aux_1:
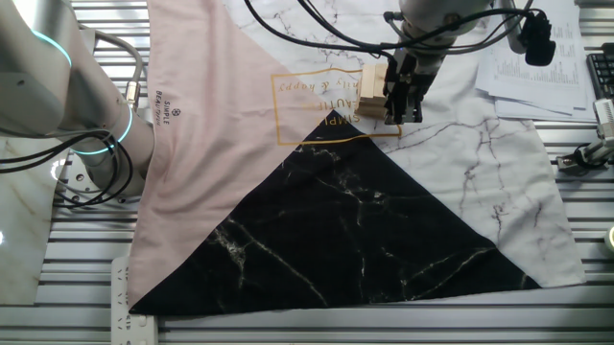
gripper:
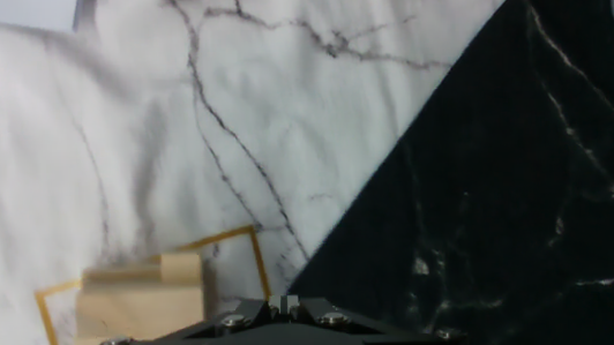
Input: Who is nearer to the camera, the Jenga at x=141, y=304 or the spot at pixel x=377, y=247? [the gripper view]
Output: Jenga at x=141, y=304
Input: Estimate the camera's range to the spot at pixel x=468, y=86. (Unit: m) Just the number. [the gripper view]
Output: 0.420
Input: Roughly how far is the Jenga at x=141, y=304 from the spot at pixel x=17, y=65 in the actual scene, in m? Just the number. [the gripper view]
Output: 0.204
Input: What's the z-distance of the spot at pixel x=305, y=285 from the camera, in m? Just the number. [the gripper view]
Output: 0.414
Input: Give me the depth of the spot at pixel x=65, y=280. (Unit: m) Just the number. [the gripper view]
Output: 0.392
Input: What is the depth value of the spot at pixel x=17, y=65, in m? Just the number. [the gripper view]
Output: 0.377
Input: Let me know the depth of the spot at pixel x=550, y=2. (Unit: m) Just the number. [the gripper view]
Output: 0.420
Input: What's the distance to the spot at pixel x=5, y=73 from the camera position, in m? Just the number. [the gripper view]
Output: 0.377
